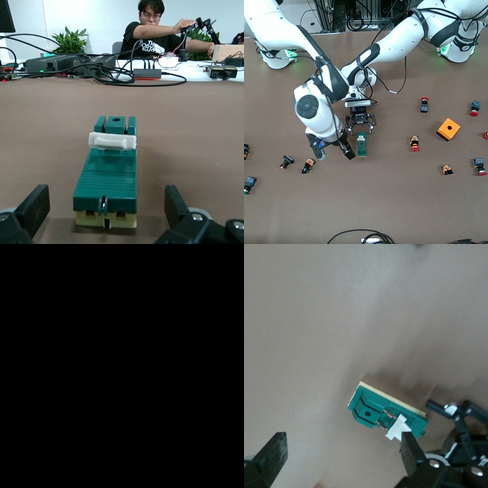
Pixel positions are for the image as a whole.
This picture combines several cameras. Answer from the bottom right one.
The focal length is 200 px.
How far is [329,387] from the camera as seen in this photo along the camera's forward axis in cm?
32.7

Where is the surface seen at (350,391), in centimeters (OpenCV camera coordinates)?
(-2.7, 4.2, 32.5)

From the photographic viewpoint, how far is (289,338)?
12.33 inches

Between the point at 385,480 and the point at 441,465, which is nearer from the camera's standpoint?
the point at 441,465

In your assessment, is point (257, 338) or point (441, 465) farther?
point (257, 338)

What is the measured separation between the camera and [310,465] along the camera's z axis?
379mm

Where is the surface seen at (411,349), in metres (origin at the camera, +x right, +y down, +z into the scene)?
(0.066, -0.025, 0.295)

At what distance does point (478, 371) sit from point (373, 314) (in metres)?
0.174

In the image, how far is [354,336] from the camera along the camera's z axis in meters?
0.300

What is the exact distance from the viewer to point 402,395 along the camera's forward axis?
0.316 metres

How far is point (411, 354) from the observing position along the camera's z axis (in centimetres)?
29.7

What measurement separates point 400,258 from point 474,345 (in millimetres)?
158

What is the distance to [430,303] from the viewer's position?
27.6cm

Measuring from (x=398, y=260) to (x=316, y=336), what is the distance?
6.32 inches

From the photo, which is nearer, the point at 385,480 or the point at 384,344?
the point at 384,344

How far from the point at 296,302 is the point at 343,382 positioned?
0.147 metres

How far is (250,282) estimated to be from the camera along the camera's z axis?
297 mm
